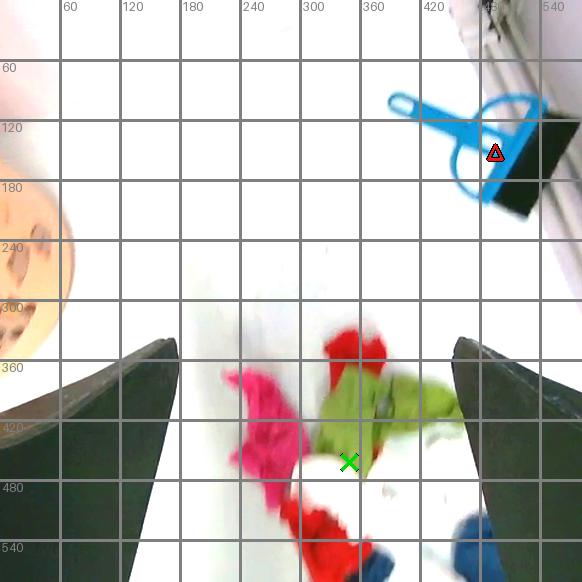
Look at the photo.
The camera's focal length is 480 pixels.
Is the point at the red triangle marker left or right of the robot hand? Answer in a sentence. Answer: To bring the tool in line with the point at the red triangle marker, nudge it right.
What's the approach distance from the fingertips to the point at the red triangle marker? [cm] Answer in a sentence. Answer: The forward offset of the point at the red triangle marker from the gripper's fingertips along the tool axis is 26.5 centimetres.
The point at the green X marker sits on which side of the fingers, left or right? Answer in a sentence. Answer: From the hand's current position, the point at the green X marker is to the right.
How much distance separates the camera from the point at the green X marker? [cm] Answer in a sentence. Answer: From where the picture was taken, the point at the green X marker is about 33.4 centimetres away.
